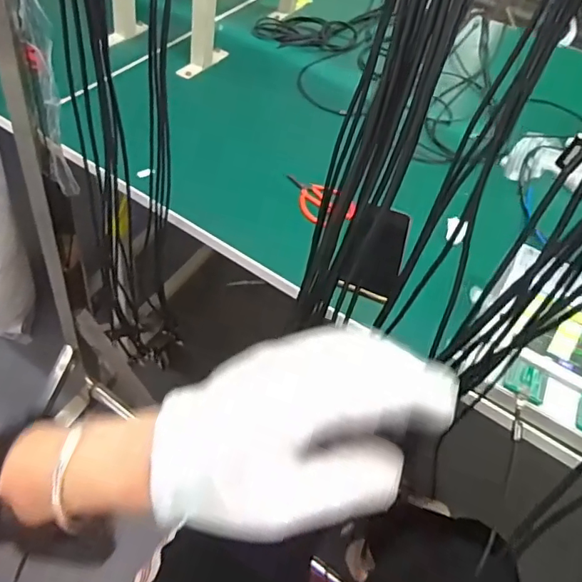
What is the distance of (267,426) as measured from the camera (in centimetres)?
24.6

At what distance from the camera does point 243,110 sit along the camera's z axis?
922 millimetres

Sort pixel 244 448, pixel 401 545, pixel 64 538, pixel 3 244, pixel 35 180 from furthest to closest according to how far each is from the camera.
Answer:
pixel 3 244, pixel 401 545, pixel 35 180, pixel 64 538, pixel 244 448

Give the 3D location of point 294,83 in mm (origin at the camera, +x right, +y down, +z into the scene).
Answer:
(4, -402, 919)

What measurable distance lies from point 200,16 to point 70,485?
0.772 meters

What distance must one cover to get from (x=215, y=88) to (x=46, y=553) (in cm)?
78.3

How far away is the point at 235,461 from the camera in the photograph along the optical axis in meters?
0.247

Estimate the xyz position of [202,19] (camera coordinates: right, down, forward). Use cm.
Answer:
(-15.4, -47.4, 79.8)

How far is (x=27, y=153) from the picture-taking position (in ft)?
1.851

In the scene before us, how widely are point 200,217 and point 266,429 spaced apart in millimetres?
808

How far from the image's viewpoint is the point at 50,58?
1.509 feet

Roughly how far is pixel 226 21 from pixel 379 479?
1019mm

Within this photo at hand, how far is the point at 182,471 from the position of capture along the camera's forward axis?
257 mm

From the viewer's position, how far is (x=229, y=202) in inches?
39.37

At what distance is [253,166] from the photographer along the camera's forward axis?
980 millimetres

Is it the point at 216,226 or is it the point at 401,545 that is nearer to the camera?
the point at 401,545

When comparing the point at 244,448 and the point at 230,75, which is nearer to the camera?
the point at 244,448

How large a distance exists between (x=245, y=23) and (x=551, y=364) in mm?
861

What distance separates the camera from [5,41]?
441 millimetres

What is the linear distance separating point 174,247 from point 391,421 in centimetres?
112.8

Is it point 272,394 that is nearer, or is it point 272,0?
point 272,394

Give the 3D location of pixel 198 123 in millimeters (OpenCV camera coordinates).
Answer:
(-180, -323, 910)

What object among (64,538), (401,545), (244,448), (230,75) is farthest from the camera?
(230,75)
